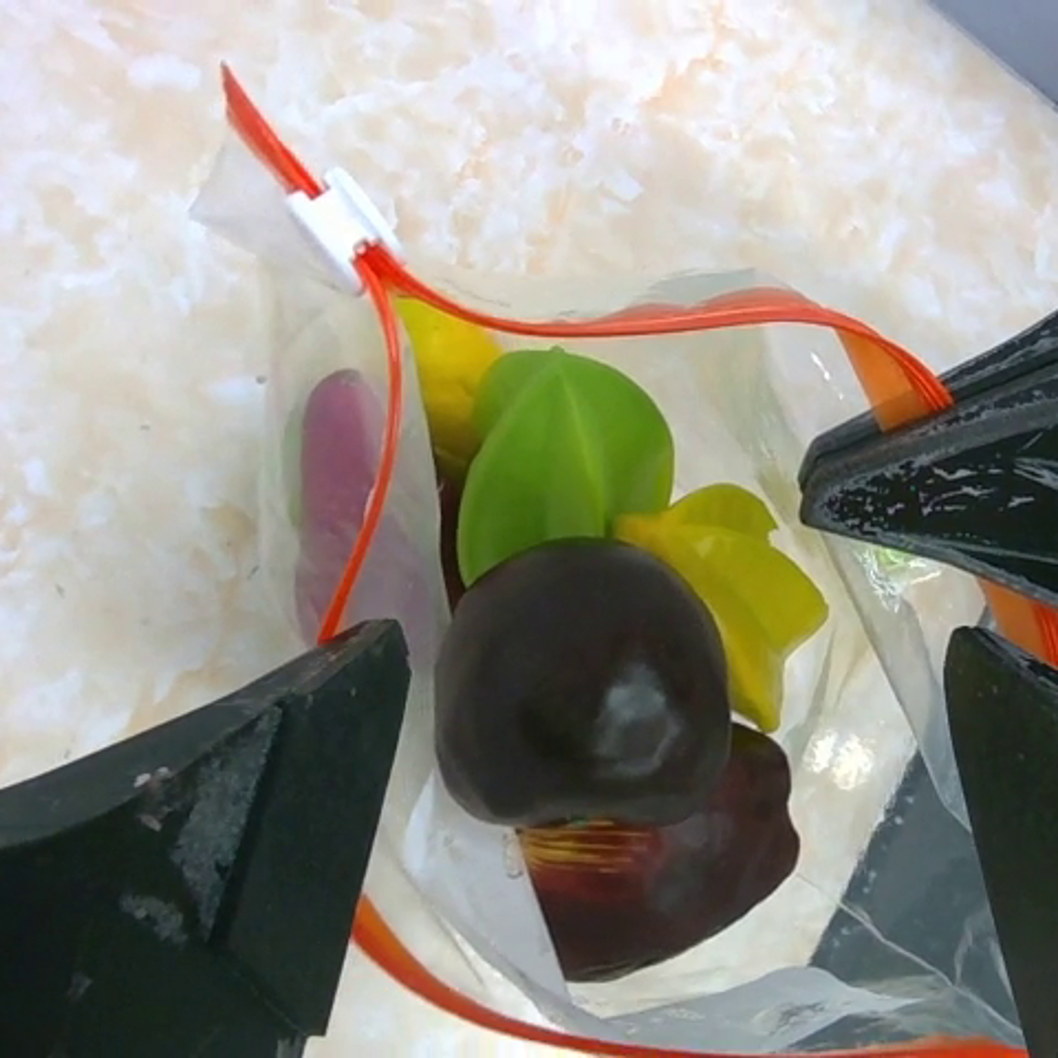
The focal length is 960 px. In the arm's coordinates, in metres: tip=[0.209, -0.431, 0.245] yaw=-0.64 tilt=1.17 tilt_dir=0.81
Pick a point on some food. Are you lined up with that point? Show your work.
Food: pixel (585, 682)
Where the gripper would land if lowered straight down: (622, 676)
Offset right in the image ≈ -0.007 m
Offset up in the image ≈ -0.001 m
Image right, in the arm's axes = (cos(yaw), sin(yaw)) = (cos(-0.64), sin(-0.64)) = (0.802, -0.597)
Image up, in the arm's axes = (-sin(yaw), cos(yaw)) = (0.597, 0.802)
Move = offset right * image right + offset up * image up = -0.007 * (0.802, -0.597) + (-0.001) * (0.597, 0.802) = (-0.006, 0.003) m
New position = tip + move = (0.209, -0.431) + (-0.006, 0.003) = (0.203, -0.428) m
Length of the move = sqrt((-0.006)^2 + 0.003^2) = 0.007 m
Lined up (within 0.02 m)? 0.007 < 0.02, so yes
